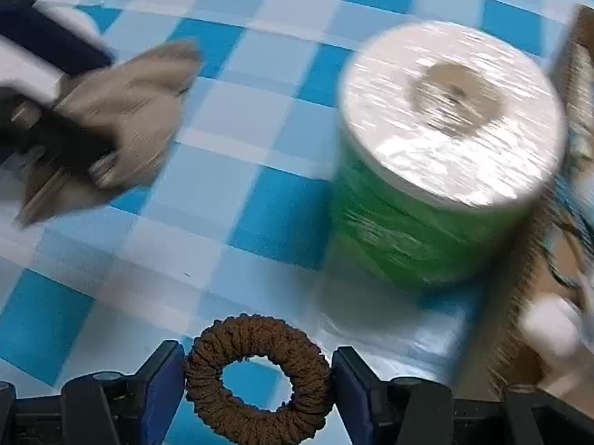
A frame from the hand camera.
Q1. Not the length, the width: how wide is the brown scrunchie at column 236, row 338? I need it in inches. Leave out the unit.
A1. 1.7

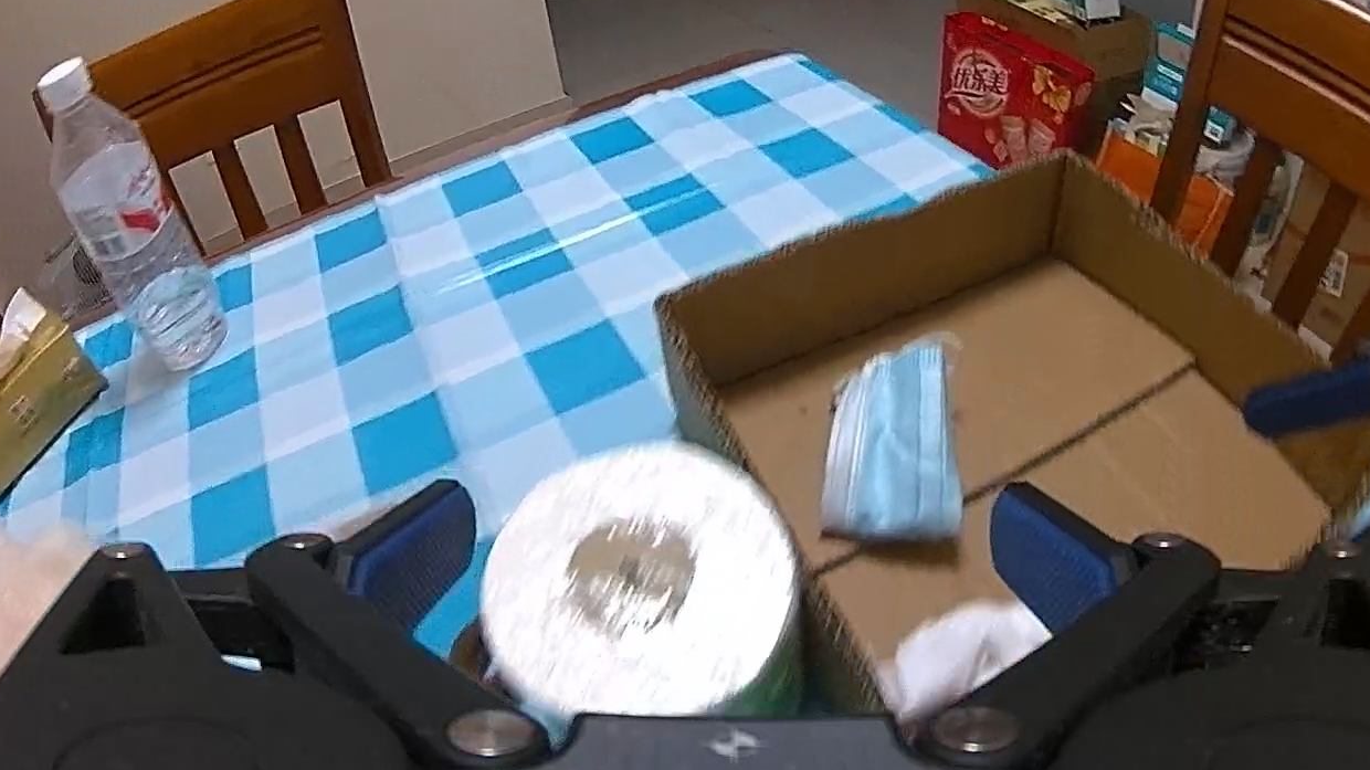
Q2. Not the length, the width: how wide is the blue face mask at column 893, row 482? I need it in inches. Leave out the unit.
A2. 2.0

